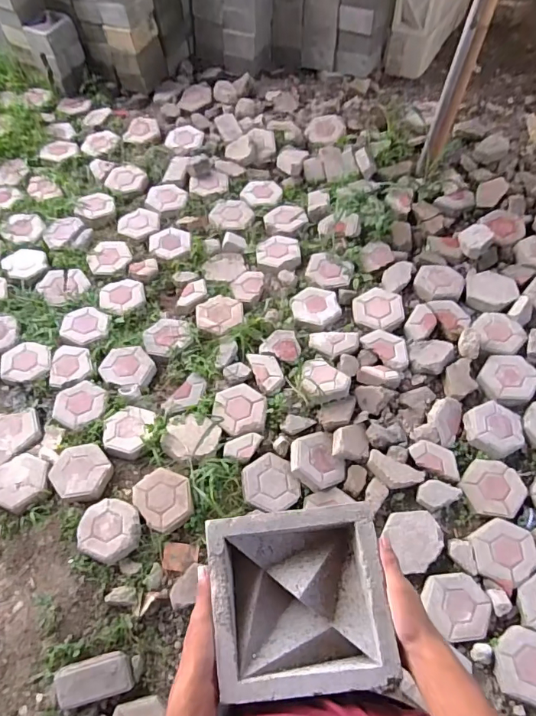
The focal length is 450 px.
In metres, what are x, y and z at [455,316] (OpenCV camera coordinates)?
(0.757, -0.142, 1.952)

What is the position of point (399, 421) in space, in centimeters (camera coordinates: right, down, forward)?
(48.5, 25.3, 170.0)

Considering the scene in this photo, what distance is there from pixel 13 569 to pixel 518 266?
92.39 inches

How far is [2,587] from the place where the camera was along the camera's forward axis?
130.8 centimetres

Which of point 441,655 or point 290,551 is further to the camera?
point 290,551

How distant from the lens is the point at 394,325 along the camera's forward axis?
1.941 metres

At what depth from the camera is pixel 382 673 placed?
0.440m

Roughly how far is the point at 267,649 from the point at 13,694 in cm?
117.8

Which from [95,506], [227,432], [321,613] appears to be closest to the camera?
[321,613]

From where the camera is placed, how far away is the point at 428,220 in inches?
90.82

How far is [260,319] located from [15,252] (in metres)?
1.217

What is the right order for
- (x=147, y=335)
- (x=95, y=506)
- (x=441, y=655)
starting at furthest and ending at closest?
(x=147, y=335) → (x=95, y=506) → (x=441, y=655)

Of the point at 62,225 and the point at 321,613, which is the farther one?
the point at 62,225

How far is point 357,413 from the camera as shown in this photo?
1709mm

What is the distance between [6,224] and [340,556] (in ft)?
7.791

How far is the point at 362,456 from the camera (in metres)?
1.609

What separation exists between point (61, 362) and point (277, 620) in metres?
1.590

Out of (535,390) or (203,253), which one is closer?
(535,390)

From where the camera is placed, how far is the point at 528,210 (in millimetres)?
2367

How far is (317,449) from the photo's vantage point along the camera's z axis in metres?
1.610

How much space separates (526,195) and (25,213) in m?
2.422

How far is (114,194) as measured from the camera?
95.72 inches

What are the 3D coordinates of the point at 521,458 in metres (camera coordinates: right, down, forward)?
(0.918, 0.384, 1.662)
